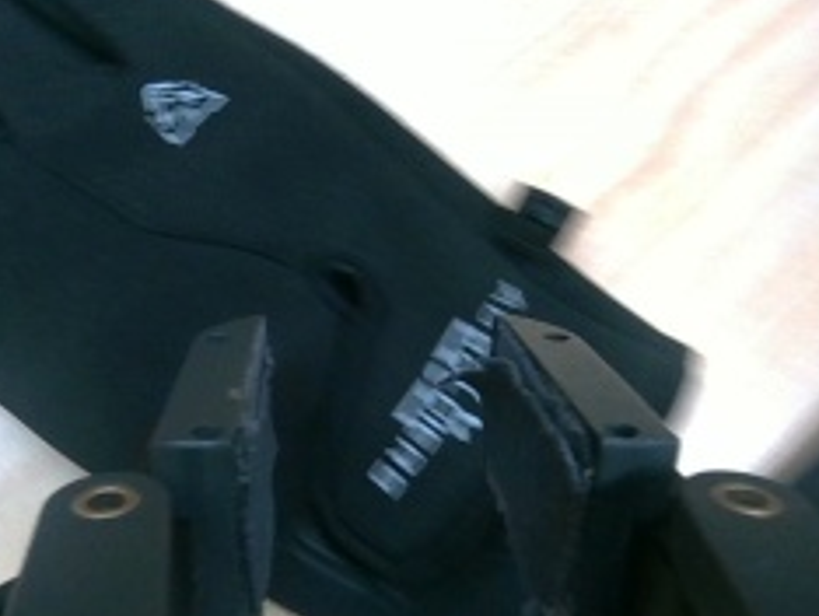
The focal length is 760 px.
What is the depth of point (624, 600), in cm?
8.2
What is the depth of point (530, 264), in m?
0.167
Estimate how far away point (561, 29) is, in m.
0.194
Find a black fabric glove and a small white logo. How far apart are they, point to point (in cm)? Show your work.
Black fabric glove: pixel (43, 232), depth ≈ 15.2 cm
Small white logo: pixel (183, 103), depth ≈ 16.0 cm
Offset in the image plane ≈ 3.9 cm
Depth offset = 16.0 - 15.2 = 0.8 cm
Total distance = sqrt(offset in the image plane^2 + depth offset^2) = sqrt(3.9^2 + 0.8^2) = 4.0 cm
